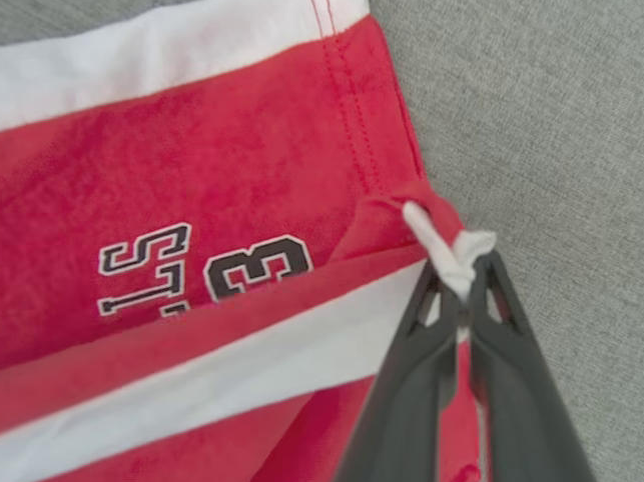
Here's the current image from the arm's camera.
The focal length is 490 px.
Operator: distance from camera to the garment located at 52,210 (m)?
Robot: The depth is 0.172 m.
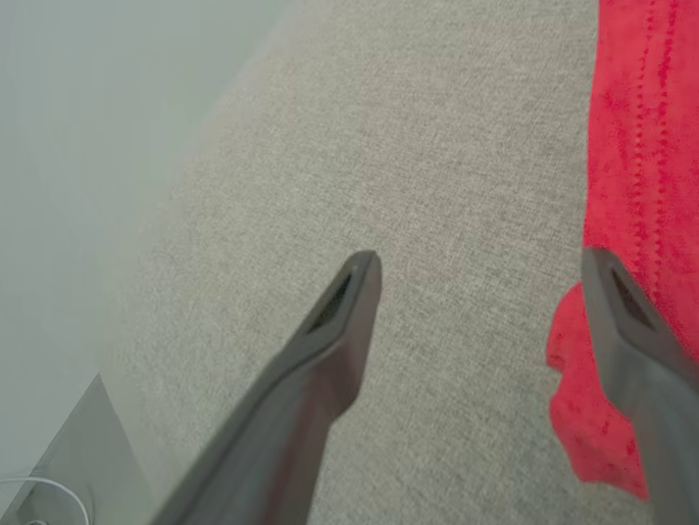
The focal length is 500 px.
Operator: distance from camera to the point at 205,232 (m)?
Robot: The depth is 0.353 m.
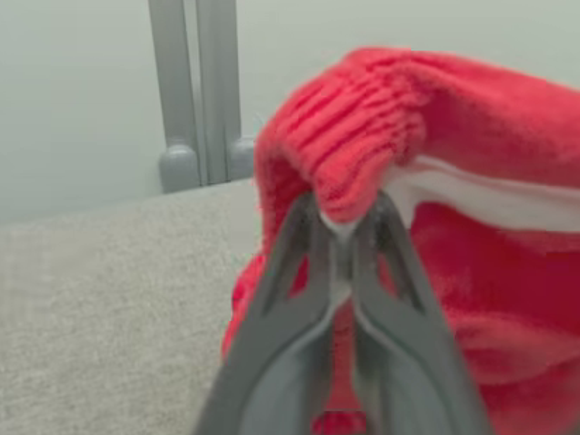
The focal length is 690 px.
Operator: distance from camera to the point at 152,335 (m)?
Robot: The depth is 0.288 m.
